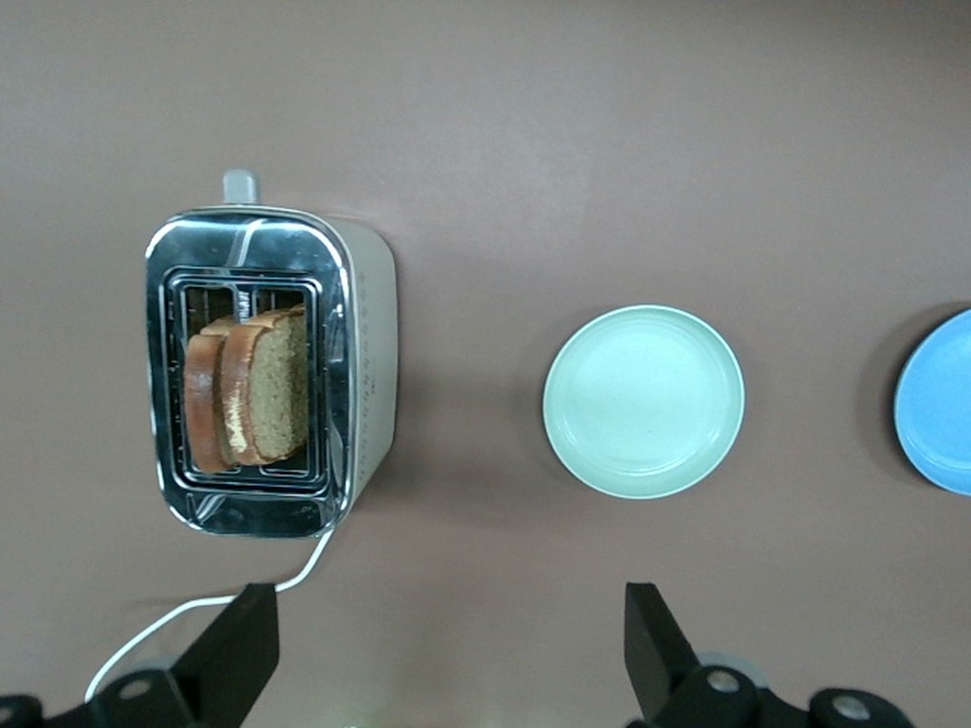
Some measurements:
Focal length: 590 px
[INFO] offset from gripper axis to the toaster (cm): 8.6 to the left; 5.2 up
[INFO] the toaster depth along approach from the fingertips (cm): 30.3
